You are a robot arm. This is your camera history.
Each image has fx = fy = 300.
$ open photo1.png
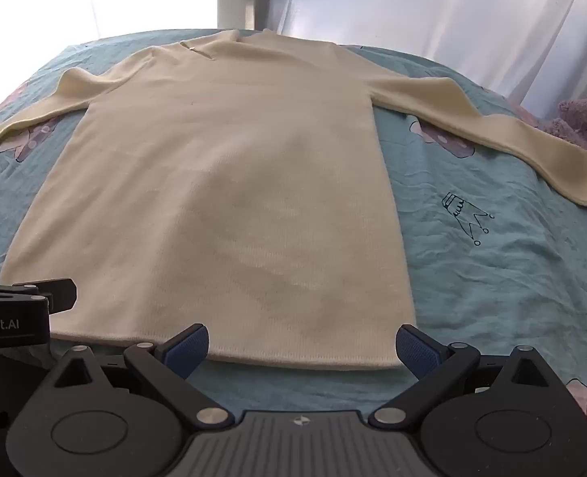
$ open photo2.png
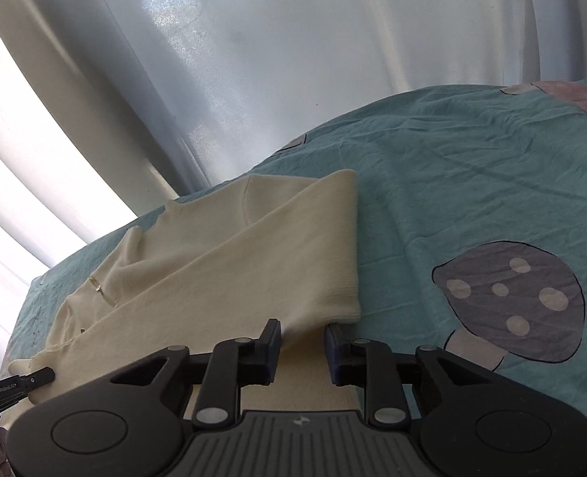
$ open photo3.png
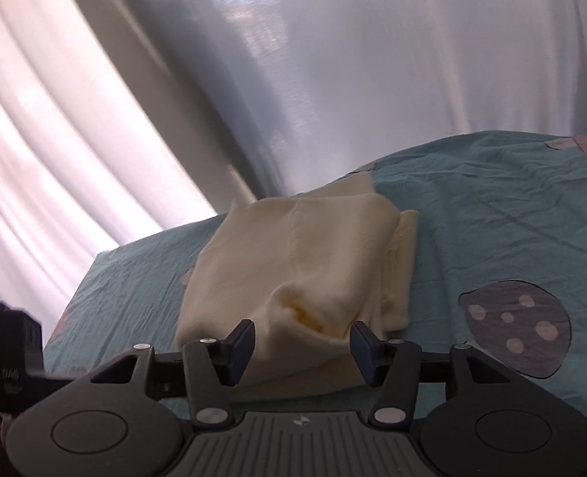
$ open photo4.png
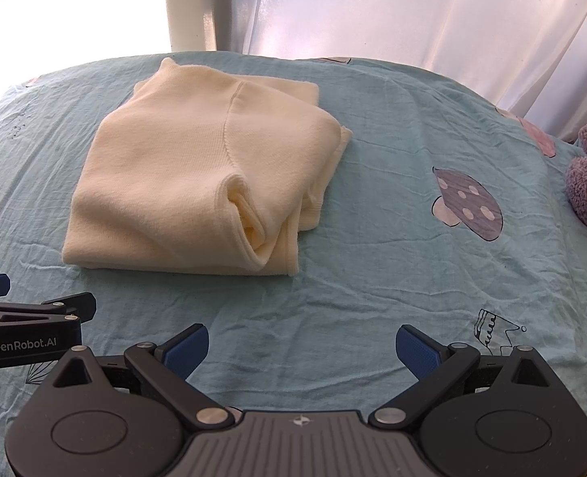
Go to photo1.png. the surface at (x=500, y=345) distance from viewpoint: 7.5 in
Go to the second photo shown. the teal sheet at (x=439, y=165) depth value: 8.8 in
